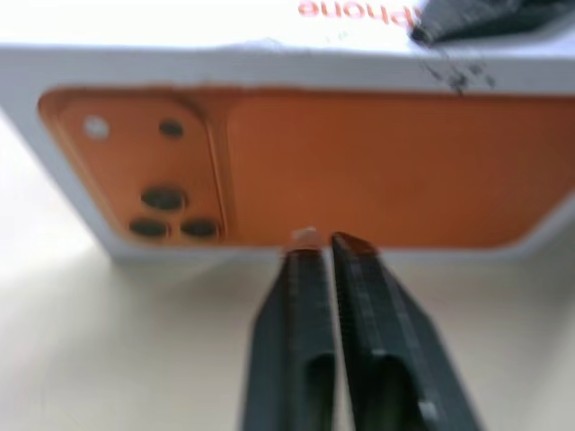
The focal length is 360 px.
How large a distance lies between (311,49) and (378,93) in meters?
0.02

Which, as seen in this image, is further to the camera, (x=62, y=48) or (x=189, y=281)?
(x=189, y=281)

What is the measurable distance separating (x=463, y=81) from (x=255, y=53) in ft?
0.16

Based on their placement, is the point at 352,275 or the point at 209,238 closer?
the point at 352,275

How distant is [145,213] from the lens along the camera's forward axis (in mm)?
122

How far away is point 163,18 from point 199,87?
18 mm

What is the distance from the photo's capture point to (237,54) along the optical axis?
7.8 cm

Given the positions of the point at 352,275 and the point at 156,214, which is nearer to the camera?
the point at 352,275

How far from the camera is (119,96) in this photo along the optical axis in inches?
3.37

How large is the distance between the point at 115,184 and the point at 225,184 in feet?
0.11

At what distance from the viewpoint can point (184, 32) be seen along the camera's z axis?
0.08m

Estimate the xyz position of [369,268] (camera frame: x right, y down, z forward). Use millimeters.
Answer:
(17, 11, 73)

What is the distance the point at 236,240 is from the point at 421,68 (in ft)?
0.28

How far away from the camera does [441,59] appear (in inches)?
3.04

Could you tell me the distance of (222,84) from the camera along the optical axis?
0.08 meters

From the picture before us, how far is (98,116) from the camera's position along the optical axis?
0.295ft

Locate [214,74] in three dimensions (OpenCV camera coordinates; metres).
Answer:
(-0.017, -0.033, 0.081)

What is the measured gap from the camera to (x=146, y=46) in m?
0.08

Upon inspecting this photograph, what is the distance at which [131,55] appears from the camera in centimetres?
7.8

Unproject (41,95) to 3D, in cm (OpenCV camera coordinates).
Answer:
(-6.0, -3.0, 8.6)
